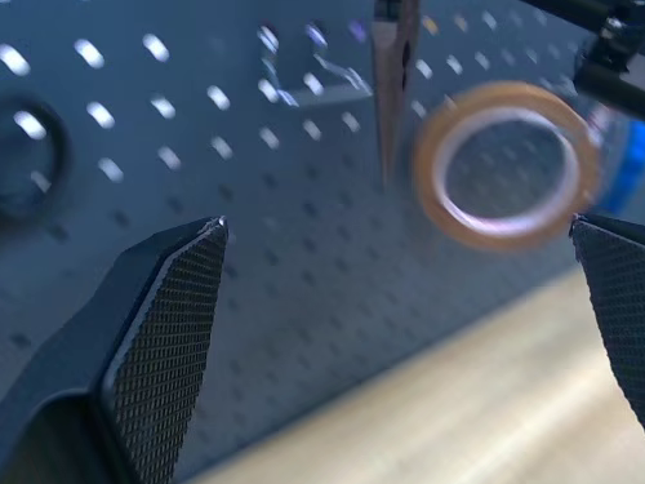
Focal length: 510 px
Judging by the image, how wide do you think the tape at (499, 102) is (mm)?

The estimated width of the tape at (499, 102) is 98 mm.

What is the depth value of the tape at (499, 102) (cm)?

Measured from the camera, the tape at (499, 102) is 26.4 cm away.

